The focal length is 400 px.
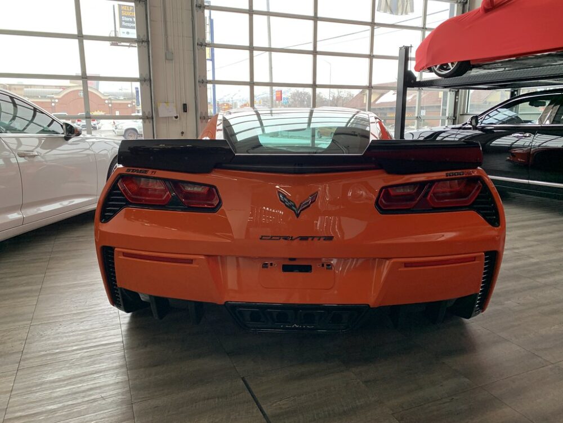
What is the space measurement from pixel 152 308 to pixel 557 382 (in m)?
1.66

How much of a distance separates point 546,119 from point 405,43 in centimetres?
703

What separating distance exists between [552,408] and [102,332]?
1.92m

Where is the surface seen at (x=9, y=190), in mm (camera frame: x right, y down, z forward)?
(-2029, -157, 3014)

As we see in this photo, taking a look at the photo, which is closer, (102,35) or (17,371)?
(17,371)

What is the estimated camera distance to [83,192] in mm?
4012

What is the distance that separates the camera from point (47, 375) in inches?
64.2

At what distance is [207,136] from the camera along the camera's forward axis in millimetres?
2312

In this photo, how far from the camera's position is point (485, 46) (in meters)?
3.23

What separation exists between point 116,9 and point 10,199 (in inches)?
250

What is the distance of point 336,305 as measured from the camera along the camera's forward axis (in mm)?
1495

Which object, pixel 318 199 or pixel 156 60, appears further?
pixel 156 60

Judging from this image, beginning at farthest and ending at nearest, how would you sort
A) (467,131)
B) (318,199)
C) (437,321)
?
(467,131) > (437,321) > (318,199)

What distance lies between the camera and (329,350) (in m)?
1.80

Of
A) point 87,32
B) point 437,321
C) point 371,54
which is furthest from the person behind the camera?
point 371,54

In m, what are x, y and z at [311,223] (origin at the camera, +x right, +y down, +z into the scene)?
(0.11, 0.04, 1.45)

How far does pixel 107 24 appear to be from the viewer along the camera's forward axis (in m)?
7.91

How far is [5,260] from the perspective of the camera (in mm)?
3139

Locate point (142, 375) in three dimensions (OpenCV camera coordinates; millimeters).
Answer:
(-562, 659, 1630)

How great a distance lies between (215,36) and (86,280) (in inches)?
285

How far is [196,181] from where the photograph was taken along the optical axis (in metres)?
1.51

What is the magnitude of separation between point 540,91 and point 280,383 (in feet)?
16.2
